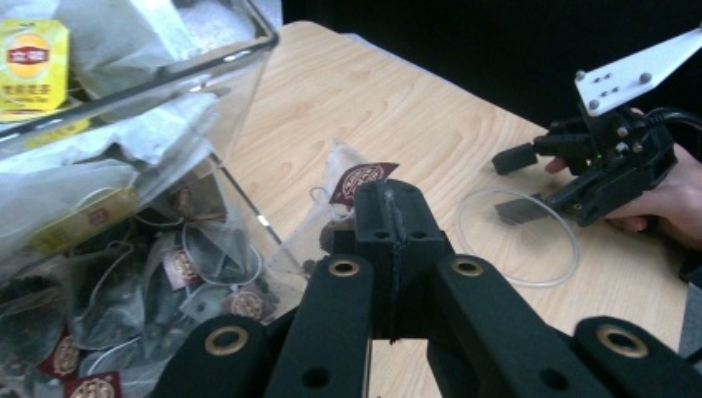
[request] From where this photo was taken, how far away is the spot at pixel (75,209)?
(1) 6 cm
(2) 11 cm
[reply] 2
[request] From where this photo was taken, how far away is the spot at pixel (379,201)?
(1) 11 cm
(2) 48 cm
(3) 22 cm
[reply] 1
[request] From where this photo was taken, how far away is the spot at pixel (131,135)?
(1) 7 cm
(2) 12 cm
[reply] 2
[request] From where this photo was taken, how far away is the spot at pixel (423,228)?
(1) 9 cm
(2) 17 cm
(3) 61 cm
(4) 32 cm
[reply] 1
